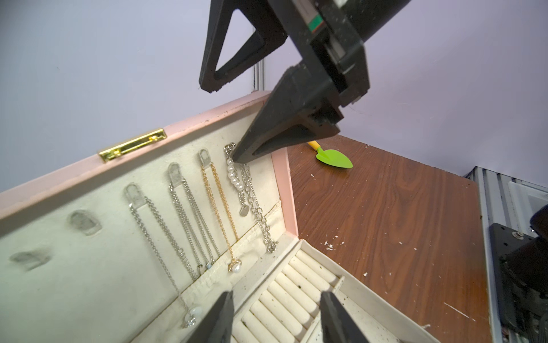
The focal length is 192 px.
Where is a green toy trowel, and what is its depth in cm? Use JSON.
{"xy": [335, 158], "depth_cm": 49.7}
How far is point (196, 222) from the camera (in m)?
0.186
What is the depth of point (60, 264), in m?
0.122
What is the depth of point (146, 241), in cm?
15.7
